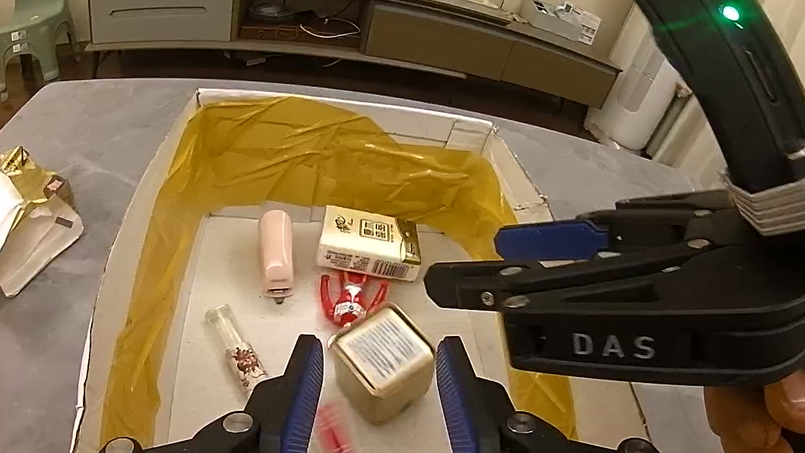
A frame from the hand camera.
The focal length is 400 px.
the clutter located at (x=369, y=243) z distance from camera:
29.0 cm
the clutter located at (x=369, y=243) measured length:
7.4 cm
